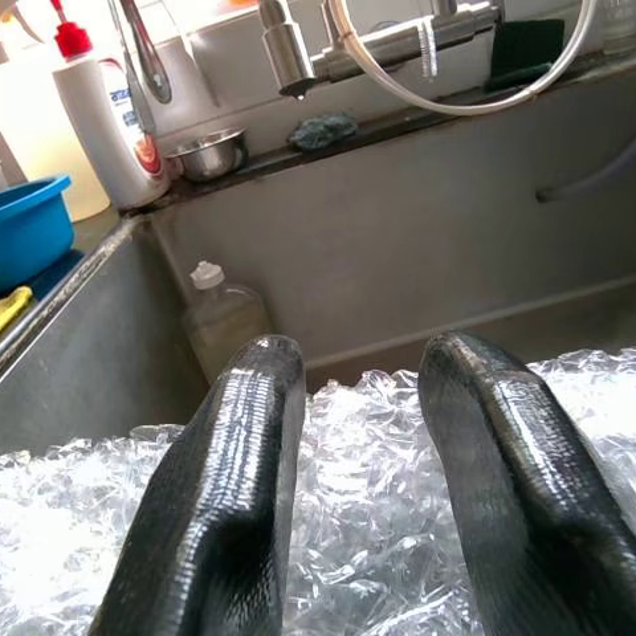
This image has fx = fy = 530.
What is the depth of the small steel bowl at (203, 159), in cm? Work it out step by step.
Real size ≈ 6.6 cm
Endpoints: (181, 168), (245, 144)
Apparent size = √((245 − 181)² + (168 − 144)²) = 68 px
Depth = focal length × real size / apparent size = 530 × 6.6 / 68 = 51.4 cm
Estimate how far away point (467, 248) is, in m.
0.55
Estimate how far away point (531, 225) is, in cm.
53.9
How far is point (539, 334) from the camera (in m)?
0.54
